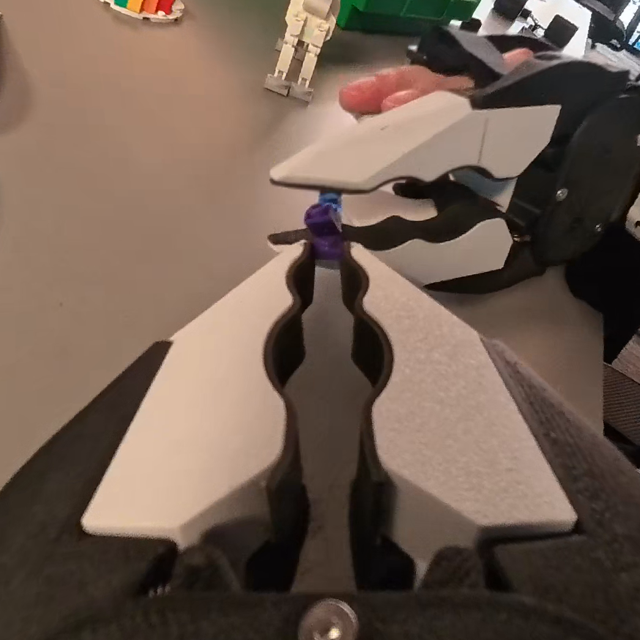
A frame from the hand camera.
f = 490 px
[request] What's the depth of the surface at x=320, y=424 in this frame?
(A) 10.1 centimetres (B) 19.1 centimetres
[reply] (B)
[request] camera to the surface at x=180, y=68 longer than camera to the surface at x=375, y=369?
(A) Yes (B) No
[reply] (A)
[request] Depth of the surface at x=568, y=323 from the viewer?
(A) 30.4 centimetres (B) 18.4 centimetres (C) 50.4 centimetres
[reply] (A)
